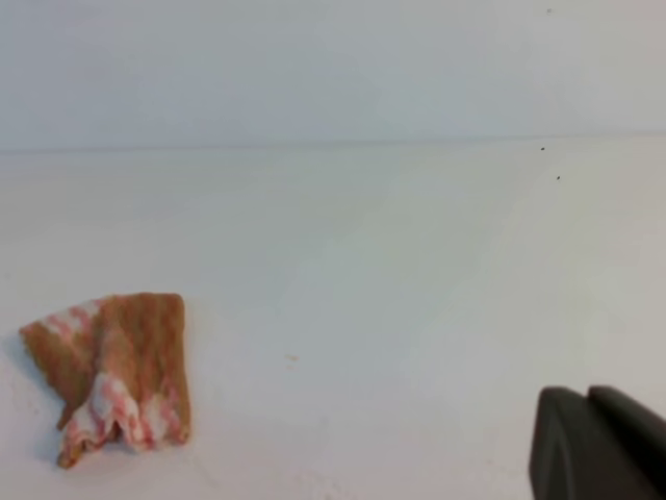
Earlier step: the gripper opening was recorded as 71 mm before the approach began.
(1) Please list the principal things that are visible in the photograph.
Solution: The photograph shows a brown cloth with pink and white patches, a pale surface, a pale wall behind it, and part of a dark gripper.
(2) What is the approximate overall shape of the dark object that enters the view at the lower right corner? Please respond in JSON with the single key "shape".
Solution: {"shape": "tapered"}
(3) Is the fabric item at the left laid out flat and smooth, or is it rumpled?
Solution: The fabric item is rumpled, with visible folds.
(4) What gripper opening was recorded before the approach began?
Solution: The recorded gripper opening was 71 mm.
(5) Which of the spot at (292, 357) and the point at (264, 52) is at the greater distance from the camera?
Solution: point at (264, 52)
